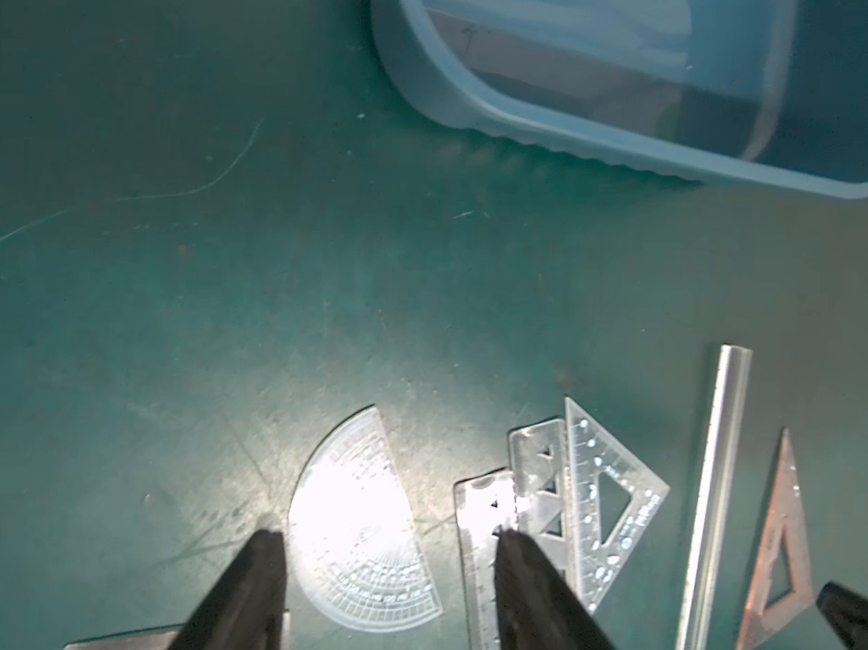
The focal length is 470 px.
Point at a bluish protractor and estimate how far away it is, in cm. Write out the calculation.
Position in the image: (353, 469)
Endpoints: (321, 441), (381, 633)
Size in pixels = √((381 − 321)² + (633 − 441)²) = 201 px
True size ≈ 9.5 cm
Depth = focal length × true size ÷ size in pixels = 470 × 9.5 ÷ 201 = 22.2 cm
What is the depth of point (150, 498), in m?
0.18
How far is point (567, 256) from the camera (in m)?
0.23
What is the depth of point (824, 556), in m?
0.30
